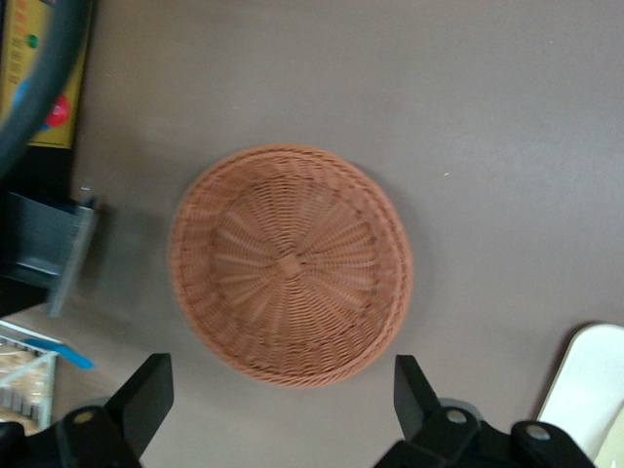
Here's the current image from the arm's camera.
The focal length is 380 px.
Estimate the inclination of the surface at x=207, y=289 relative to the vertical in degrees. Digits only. 39
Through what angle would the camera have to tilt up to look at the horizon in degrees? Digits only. 74
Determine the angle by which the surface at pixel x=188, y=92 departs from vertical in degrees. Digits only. 90
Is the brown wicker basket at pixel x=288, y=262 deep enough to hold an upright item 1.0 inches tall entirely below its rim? Yes
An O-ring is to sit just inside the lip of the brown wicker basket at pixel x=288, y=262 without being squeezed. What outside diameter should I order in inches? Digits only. 10.9
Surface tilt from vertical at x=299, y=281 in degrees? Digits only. 88
